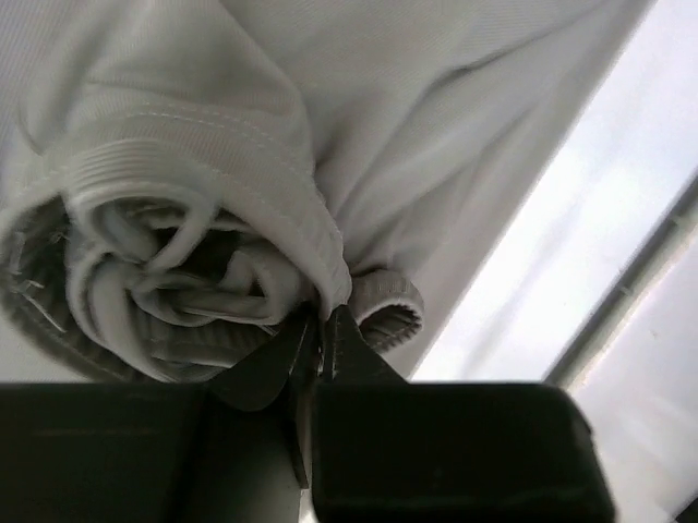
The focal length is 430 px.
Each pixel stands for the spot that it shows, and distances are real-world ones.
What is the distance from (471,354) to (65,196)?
23.5cm

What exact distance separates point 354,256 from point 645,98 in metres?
0.176

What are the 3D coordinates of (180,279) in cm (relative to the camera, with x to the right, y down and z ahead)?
(-5.0, 0.4, 13.3)

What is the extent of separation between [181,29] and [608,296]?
306 millimetres

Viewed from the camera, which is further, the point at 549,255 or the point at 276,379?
the point at 549,255

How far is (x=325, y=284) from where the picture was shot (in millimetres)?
130

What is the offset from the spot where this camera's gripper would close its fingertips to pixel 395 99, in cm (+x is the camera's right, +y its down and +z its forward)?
(2.5, -7.8, 0.7)

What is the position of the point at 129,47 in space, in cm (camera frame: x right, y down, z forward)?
(-6.0, -6.2, 12.0)

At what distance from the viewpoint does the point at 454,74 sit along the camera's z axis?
0.542 ft

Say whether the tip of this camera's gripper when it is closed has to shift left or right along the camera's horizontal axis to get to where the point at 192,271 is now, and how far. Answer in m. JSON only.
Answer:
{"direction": "left", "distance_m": 0.042}

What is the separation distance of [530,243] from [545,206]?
0.022 metres

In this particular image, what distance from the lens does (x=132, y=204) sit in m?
0.117

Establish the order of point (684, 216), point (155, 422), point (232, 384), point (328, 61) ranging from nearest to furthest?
point (155, 422) → point (232, 384) → point (328, 61) → point (684, 216)

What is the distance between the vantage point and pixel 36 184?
11.0 cm

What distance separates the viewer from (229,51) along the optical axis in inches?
5.01

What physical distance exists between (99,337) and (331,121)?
108 millimetres

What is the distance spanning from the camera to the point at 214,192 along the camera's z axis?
11.3 cm

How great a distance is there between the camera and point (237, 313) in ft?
0.436

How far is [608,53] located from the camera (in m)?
0.198

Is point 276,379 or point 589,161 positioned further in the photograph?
point 589,161

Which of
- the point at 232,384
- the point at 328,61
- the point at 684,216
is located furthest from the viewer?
the point at 684,216

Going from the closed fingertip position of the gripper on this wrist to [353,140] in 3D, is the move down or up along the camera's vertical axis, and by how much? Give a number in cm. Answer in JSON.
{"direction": "up", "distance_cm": 6.4}

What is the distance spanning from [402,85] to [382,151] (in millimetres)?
25

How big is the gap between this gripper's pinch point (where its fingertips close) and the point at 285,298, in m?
0.025

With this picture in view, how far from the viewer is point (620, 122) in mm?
222

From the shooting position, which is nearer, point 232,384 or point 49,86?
point 232,384

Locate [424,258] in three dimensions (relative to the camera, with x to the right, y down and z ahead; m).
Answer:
(0.042, -0.003, 0.214)
